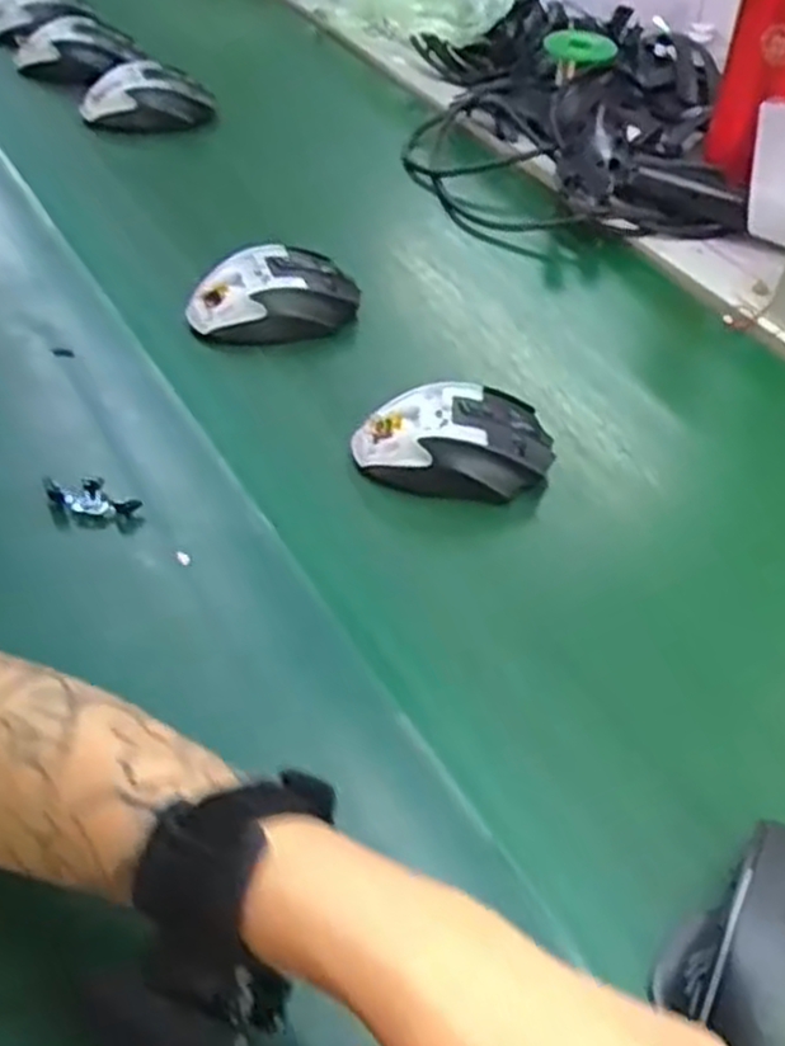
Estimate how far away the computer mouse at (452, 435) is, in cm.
58.7
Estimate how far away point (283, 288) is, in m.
0.66
